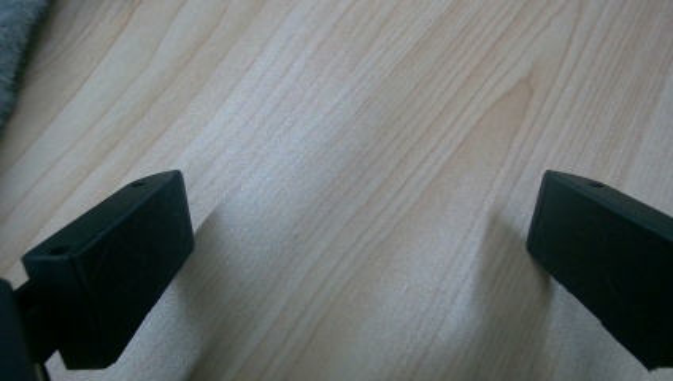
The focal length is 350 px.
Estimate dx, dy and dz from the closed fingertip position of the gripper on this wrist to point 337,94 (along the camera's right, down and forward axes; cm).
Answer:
(-0.5, -2.7, 0.7)

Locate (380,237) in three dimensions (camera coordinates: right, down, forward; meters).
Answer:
(0.012, 0.013, 0.096)

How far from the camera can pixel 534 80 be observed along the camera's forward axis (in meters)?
0.118

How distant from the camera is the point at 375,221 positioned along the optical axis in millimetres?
98

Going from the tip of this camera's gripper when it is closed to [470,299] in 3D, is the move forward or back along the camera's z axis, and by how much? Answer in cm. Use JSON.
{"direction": "back", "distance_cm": 1.8}

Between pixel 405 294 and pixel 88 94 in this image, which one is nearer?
pixel 405 294

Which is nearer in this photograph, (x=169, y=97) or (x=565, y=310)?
(x=565, y=310)

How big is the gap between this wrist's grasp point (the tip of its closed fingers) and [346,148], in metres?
0.009

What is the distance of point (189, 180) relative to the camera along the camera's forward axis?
0.336 feet

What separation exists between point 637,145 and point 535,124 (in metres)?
0.032

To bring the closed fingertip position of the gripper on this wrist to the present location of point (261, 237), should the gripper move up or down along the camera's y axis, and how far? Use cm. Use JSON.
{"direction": "down", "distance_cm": 1.8}

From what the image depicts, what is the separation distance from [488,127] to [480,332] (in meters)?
0.062

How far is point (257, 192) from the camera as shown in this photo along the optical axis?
101mm

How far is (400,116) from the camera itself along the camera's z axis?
111 millimetres

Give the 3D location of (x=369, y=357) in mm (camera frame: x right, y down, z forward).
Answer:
(8, 41, 84)

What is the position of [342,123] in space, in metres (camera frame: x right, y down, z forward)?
(0.002, -0.022, 0.110)

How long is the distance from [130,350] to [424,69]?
0.120m

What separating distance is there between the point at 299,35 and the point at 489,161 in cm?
7.9

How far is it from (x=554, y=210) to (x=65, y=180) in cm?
13.3

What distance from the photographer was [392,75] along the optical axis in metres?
0.118

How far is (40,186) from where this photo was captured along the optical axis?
10.1cm

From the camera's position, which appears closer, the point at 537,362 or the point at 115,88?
the point at 537,362

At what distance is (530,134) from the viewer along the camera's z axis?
0.109m

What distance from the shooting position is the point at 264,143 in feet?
0.352
